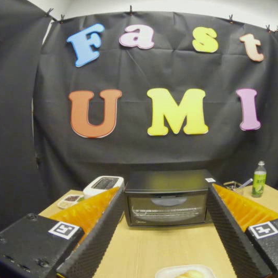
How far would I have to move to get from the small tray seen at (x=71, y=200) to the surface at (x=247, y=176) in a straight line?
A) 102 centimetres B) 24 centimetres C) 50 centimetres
A)
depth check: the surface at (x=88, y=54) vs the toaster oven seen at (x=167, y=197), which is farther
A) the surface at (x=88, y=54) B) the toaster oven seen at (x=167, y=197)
A)
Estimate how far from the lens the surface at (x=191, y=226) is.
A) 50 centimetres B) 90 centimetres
A)
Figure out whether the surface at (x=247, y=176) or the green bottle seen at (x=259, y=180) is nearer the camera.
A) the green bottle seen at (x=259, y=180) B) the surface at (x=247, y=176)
A)
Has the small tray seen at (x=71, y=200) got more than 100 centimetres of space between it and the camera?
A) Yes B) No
B)
